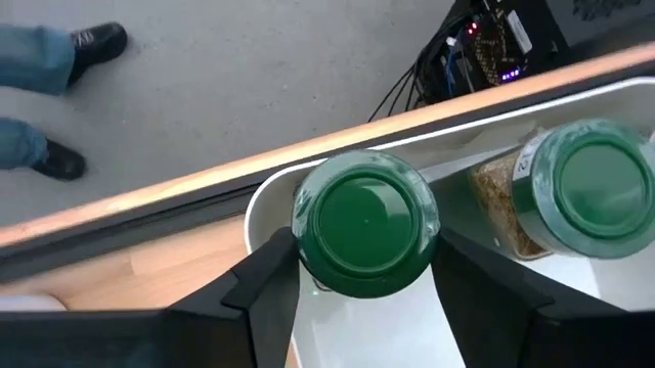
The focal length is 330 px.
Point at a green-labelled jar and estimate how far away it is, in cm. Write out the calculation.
Position in the image: (583, 175)
Endpoints: (583, 121), (583, 255)
Apparent size = 255 - 121 = 134 px
True size ≈ 4.2 cm
Distance = focal length · true size / apparent size = 330 · 4.2 / 134 = 10.3 cm
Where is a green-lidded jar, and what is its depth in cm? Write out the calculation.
Position in the image: (364, 225)
Endpoints: (344, 154), (388, 294)
Apparent size = √((388 - 344)² + (294 - 154)²) = 147 px
True size ≈ 4.3 cm
Distance = focal length · true size / apparent size = 330 · 4.3 / 147 = 9.7 cm
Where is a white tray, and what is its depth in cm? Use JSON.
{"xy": [387, 331], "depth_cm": 19.9}
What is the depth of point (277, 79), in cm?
107.6
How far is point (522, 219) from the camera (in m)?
0.109
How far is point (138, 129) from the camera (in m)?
1.038
